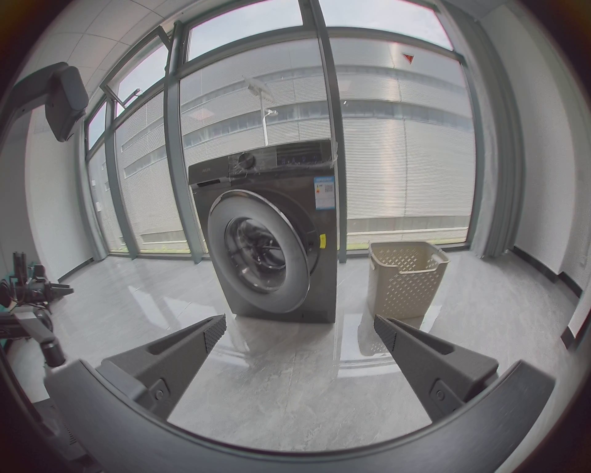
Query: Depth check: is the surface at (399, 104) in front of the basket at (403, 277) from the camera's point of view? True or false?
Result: false
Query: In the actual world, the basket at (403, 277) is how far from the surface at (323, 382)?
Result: approximately 54.5 centimeters
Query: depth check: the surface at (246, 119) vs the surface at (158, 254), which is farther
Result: the surface at (158, 254)
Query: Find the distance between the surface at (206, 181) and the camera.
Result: approximately 56.0 centimeters
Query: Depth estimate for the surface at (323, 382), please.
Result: approximately 48.6 centimeters
